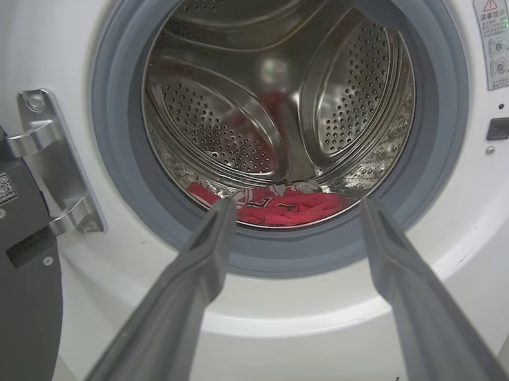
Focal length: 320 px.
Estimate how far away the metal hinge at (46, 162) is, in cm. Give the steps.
Real size ≈ 12.1 cm
Endpoints: (19, 93), (72, 229)
Size in the image = √((72 − 19)² + (229 − 93)²) = 146 px
Distance = focal length × real size ÷ size in the image = 320 × 12.1 ÷ 146 = 26.5 cm
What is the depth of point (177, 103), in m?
0.661
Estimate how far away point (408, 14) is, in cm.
25.4
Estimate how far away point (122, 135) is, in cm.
28.2
